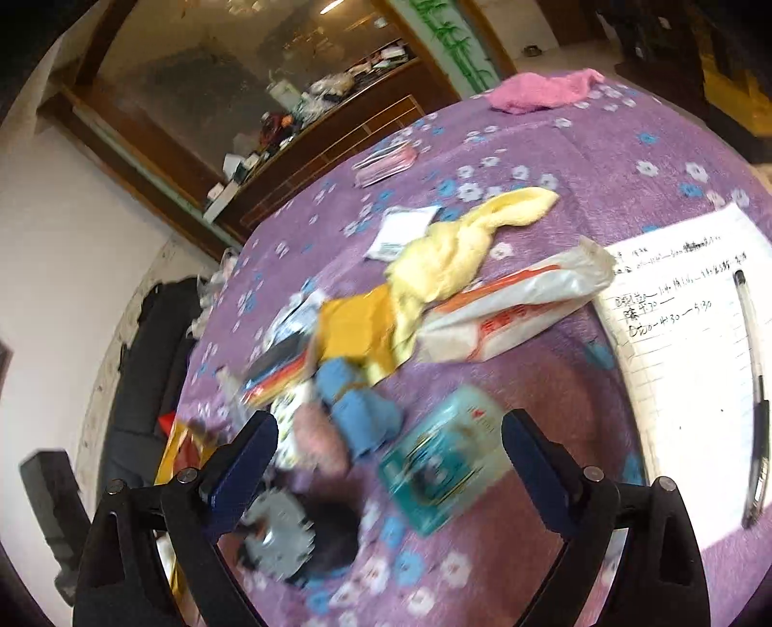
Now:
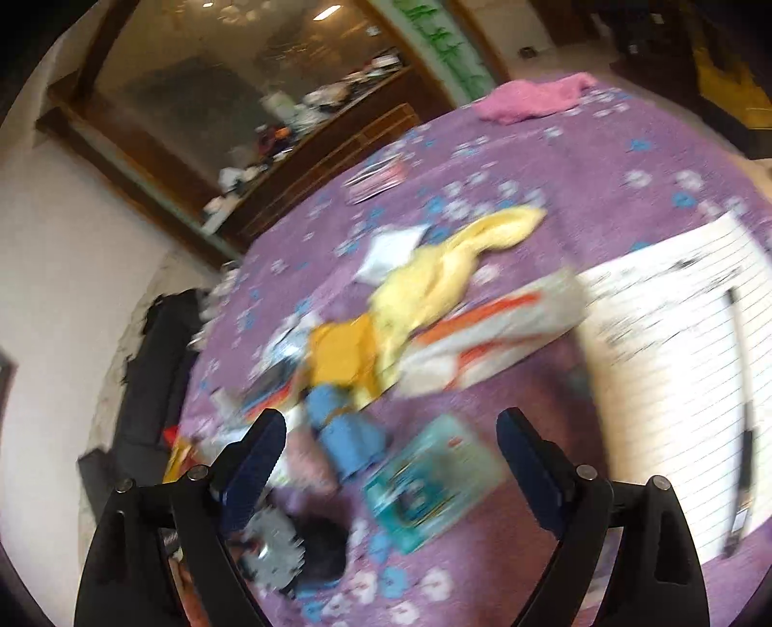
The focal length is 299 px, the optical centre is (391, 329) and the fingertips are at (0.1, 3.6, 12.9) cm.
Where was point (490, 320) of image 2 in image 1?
[512, 288]
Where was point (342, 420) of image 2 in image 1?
[355, 396]
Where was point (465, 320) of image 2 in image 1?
[485, 292]
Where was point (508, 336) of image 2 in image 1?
[532, 303]
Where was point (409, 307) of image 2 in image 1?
[424, 281]
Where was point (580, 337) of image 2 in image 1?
[599, 310]
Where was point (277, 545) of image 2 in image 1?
[284, 528]
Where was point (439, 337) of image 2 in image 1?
[458, 307]
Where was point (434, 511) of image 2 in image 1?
[456, 487]
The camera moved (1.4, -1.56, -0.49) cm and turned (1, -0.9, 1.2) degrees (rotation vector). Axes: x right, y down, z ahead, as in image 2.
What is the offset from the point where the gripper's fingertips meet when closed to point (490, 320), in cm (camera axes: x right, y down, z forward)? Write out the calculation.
In image 1: (512, 288)
Lens distortion: too large to triangulate
Depth by eye: about 17.7 cm
Right of the camera: about 6.1 cm
Down from the camera: about -0.6 cm
From the fingertips = (right, down, depth) - fingertips = (6.1, -0.6, 17.7) - (0.1, 3.6, 12.9) = (6.0, -4.2, 4.8) cm
Between the fingers? no
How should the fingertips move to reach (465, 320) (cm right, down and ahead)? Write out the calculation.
In image 1: (485, 292)
Lens distortion: small
Corrected for the turn = (485, 292) rotated by (-1, 0.9, -1.2) degrees = (489, 295)
Shift in y = 295 - 320 = -25 px
Pixels from centre = 295 - 329 = -34 px
Depth = (focal length * move down - pixels from centre * move ahead) / shift = (299 * (-1.56) - (-34) * (-0.49)) / (-25) = (-466.44 - 16.66) / (-25) = -483.1 / (-25) = 19.3 cm
Right of the camera = (x - centre x) * depth / focal length = (465 - 391) * 19.3 / 299 = 4.8 cm
Down from the camera = (y - centre y) * depth / focal length = (320 - 329) * 19.3 / 299 = -0.6 cm
From the fingertips = (right, down, depth) - fingertips = (4.8, -0.6, 19.3) - (0.1, 3.6, 12.9) = (4.7, -4.2, 6.4) cm
Between the fingers? no
